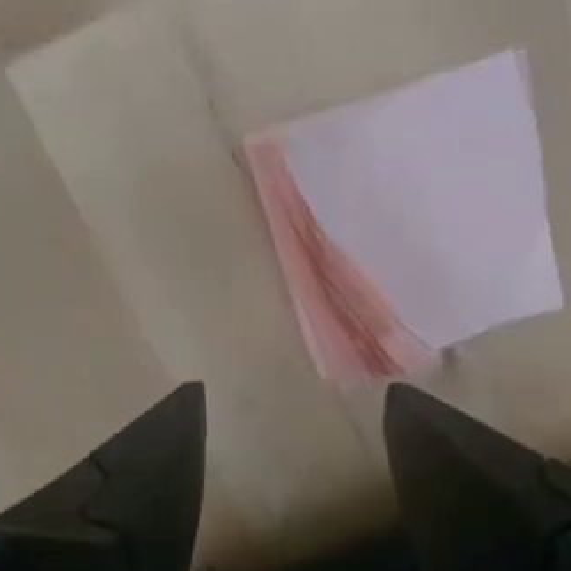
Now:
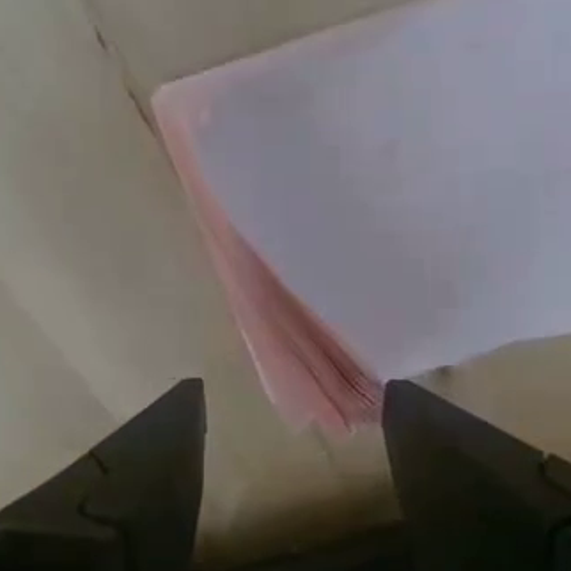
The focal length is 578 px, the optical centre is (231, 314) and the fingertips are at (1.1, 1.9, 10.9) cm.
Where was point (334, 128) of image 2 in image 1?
[364, 165]
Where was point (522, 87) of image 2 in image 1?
[480, 137]
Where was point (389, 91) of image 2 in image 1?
[399, 141]
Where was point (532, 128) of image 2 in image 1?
[490, 163]
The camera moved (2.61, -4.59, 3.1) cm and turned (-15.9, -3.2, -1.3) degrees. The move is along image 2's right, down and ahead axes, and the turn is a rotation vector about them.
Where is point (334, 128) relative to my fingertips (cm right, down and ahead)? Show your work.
In image 1: (364, 165)
Lens distortion: small
Without the rotation = (364, 165) rotated by (15.9, 3.2, 1.3) degrees = (423, -25)
Parallax in y = -25 - 128 = -153 px
Pixels from centre = -25 - 314 = -339 px
Depth = (focal length * move down - pixels from centre * move ahead) / parallax = (578 * (-4.59) - (-339) * 3.1) / (-153) = (-2653.02 - (-1050.9)) / (-153) = -1602.12 / (-153) = 10.5 cm
Right of the camera = (x - centre x) * depth / focal length = (334 - 231) * 10.5 / 578 = 1.9 cm
Down from the camera = (y - centre y) * depth / focal length = (128 - 314) * 10.5 / 578 = -3.4 cm
Offset = (right, down, depth) - fingertips = (1.9, -3.4, 10.5) - (1.1, 1.9, 10.9) = (0.8, -5.3, -0.4) cm
If I closed now, would that point be between the fingertips? no
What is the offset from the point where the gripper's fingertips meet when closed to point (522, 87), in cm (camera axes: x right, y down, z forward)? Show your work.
In image 1: (480, 137)
Lens distortion: small
Without the rotation = (480, 137) rotated by (15.9, 3.2, 1.3) degrees = (565, -61)
Parallax in y = -61 - 87 = -148 px
Pixels from centre = -61 - 314 = -375 px
Depth = (focal length * move down - pixels from centre * move ahead) / parallax = (578 * (-4.59) - (-375) * 3.1) / (-148) = (-2653.02 - (-1162.5)) / (-148) = -1490.52 / (-148) = 10.1 cm
Right of the camera = (x - centre x) * depth / focal length = (522 - 231) * 10.1 / 578 = 5.1 cm
Down from the camera = (y - centre y) * depth / focal length = (87 - 314) * 10.1 / 578 = -4.0 cm
Offset = (right, down, depth) - fingertips = (5.1, -4.0, 10.1) - (1.1, 1.9, 10.9) = (4.0, -5.9, -0.8) cm
If I closed now, would that point be between the fingertips? no
